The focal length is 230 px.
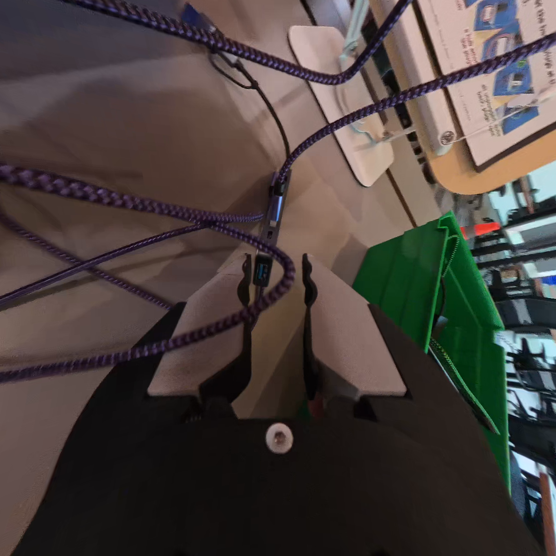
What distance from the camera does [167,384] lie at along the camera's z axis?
64 millimetres

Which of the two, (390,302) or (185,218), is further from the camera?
(390,302)

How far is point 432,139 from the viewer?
24.1 centimetres

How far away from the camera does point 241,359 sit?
2.81 inches

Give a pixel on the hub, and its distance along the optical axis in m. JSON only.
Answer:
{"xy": [275, 207], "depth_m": 0.198}

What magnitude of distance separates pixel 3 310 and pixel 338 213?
0.990 feet

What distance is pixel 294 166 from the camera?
26.3 cm

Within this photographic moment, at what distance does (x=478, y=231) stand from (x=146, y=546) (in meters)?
2.04

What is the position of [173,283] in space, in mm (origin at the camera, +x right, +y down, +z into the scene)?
(-73, 4, 164)

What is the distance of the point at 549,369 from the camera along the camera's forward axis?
2570 mm

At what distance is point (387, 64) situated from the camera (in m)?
0.49

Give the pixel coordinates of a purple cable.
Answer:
(168,210)

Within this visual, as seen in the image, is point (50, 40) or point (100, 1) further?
point (50, 40)

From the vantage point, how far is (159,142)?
173 mm

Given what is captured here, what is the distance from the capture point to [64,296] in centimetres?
12.7

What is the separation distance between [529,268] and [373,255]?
753 mm

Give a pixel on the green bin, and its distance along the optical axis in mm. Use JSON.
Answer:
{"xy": [421, 285], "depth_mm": 213}

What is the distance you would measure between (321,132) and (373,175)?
0.25 meters

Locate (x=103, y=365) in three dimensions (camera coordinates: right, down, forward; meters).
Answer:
(-0.068, 0.034, 0.091)

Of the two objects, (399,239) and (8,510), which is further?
(399,239)

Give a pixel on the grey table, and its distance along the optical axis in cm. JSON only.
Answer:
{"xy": [120, 120], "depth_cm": 15.9}
